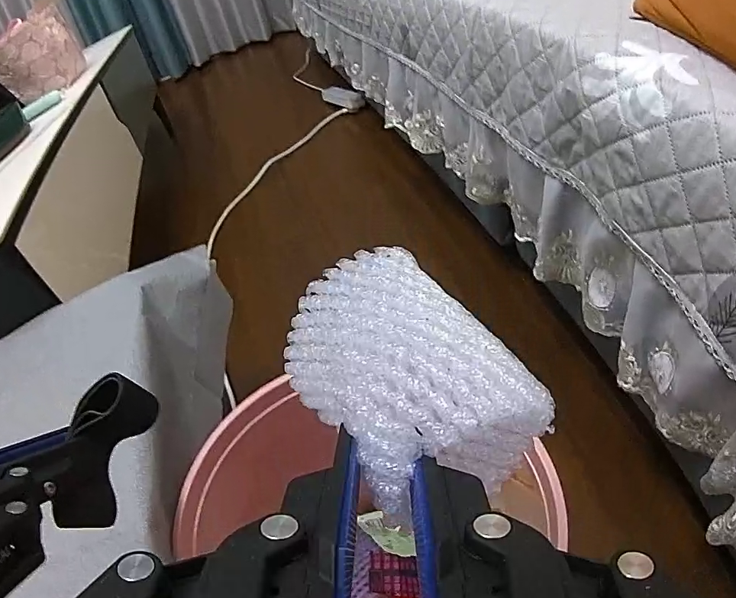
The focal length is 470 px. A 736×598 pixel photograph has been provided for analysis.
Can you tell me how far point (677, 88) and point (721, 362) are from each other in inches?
7.77

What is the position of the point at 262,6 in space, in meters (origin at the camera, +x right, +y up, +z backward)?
(-0.485, 1.332, -1.795)

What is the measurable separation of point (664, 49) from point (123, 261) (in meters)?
0.71

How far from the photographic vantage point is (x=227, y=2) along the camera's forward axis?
67.91 inches

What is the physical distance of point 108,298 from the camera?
38.4 cm

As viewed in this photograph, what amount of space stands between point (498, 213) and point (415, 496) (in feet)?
1.95

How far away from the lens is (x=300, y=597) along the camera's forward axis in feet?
0.20

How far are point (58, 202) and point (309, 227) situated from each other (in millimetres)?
490

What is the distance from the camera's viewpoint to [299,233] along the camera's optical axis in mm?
880

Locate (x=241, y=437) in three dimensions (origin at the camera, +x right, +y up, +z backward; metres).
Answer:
(-0.091, -0.098, -0.318)

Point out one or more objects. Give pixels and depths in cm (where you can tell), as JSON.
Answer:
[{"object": "white foam net sleeve", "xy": [418, 364]}, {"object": "bin", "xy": [229, 473], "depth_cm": 31.5}]

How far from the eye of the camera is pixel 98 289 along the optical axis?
1.302ft

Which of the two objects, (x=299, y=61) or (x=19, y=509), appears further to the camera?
(x=299, y=61)

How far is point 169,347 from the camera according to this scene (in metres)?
0.38

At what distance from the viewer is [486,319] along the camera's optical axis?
2.178ft

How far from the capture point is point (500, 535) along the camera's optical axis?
0.229 feet

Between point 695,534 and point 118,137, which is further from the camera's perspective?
point 118,137

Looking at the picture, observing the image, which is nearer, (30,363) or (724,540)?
(724,540)
